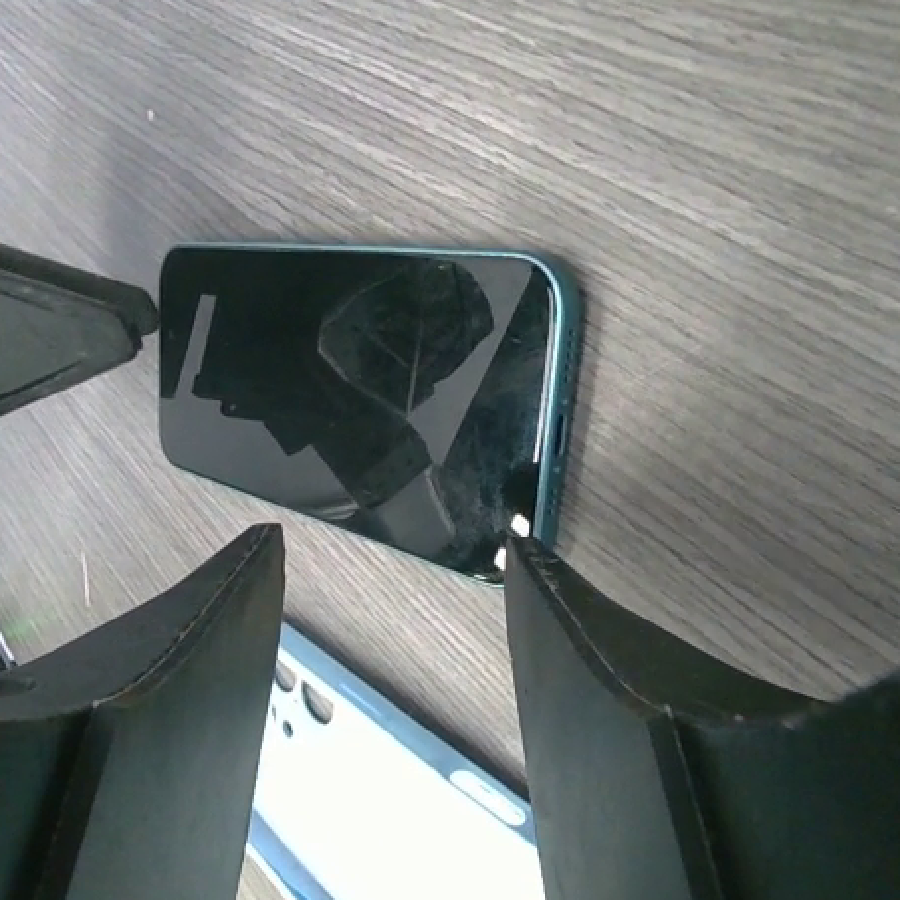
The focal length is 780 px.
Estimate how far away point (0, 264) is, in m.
0.242
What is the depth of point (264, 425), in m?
0.217
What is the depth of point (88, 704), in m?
0.064
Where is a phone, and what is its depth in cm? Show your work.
Position in the image: (383, 391)
Endpoints: (361, 534), (370, 248)
Size in the image = sqrt((370 - 361)^2 + (534 - 248)^2) = 286 px
True size ≈ 6.9 cm
Distance from the camera = focal length * true size / size in the image = 780 * 6.9 / 286 = 18.8 cm
